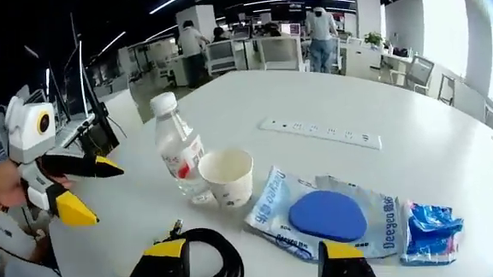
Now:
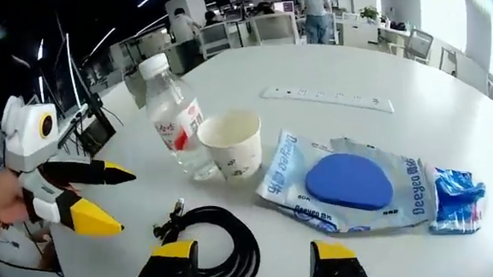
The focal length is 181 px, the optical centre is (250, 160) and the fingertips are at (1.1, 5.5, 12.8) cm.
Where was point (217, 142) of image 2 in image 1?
[215, 177]
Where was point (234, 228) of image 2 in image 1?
[223, 248]
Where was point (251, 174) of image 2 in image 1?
[241, 205]
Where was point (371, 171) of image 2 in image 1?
[349, 207]
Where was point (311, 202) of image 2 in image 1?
[292, 232]
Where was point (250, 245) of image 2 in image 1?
[237, 263]
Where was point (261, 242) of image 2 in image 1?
[246, 262]
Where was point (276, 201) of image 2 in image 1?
[262, 229]
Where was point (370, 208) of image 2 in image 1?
[343, 240]
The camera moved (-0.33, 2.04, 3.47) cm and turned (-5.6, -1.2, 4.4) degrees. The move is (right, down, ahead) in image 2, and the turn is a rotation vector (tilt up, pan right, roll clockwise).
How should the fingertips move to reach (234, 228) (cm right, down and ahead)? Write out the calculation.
In image 1: (223, 248)
Lens distortion: small
Corrected for the turn = (223, 248) rotated by (5.6, 1.2, -4.4) degrees = (234, 228)
Disparity in x = 234 − 234 = 0 px, too small to triangulate
Depth ≈ 18.8 cm
Right of the camera ≈ -1.8 cm
Down from the camera ≈ 7.5 cm
From the fingertips = (right, down, depth) − fingertips = (-1.8, 7.5, 18.8) − (1.1, 5.5, 12.8) = (-2.9, 2.0, 6.0) cm
Between the fingers? no
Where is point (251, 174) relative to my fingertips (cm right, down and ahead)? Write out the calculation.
In image 1: (241, 205)
Lens distortion: too large to triangulate
Depth ≈ 21.5 cm
Right of the camera = (x − centre x) × depth / focal length = (251 − 250) × 21.5 / 181 = 0.1 cm
Down from the camera = (y − centre y) × depth / focal length = (174 − 160) × 21.5 / 181 = 1.7 cm
From the fingertips = (right, down, depth) − fingertips = (0.1, 1.7, 21.5) − (1.1, 5.5, 12.8) = (-1.0, -3.8, 8.7) cm
Between the fingers? no
